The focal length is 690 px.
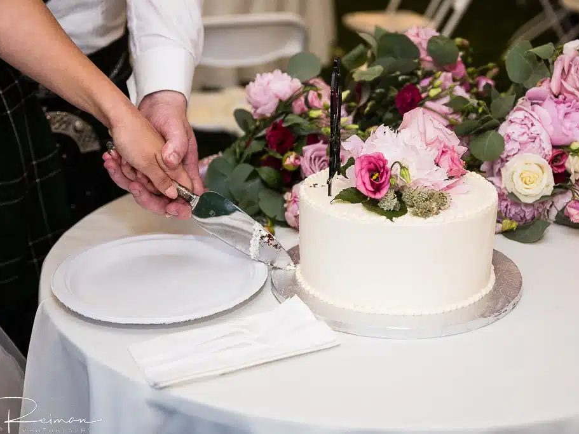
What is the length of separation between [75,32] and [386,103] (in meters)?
0.76

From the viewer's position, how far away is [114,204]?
5.25 ft

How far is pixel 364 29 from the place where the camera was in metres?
4.50

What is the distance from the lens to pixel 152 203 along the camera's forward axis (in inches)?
54.0

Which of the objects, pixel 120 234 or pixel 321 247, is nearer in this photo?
pixel 321 247

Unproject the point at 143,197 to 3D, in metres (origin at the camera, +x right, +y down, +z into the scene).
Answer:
(-0.29, -0.04, 1.37)

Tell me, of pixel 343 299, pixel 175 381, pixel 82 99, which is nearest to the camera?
pixel 175 381

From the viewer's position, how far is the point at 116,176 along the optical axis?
139cm

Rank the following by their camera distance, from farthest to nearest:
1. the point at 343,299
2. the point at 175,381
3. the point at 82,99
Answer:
the point at 82,99
the point at 343,299
the point at 175,381

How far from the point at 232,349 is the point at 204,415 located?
0.11m

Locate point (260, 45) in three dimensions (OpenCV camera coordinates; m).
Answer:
(-0.12, -0.72, 2.91)

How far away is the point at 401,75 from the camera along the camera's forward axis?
5.17 ft

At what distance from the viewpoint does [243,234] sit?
1.22m

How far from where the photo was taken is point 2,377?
1267 mm

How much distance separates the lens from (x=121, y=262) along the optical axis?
1.24 m

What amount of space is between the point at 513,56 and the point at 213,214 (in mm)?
716

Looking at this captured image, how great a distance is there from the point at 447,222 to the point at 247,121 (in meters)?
0.65

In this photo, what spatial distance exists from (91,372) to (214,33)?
84.3 inches

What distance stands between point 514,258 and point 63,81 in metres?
0.90

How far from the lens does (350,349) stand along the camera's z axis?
964 millimetres

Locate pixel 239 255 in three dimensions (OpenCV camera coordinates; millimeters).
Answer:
(-90, 68, 1243)

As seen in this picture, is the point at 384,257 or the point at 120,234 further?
the point at 120,234

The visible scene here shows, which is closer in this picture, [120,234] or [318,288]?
[318,288]
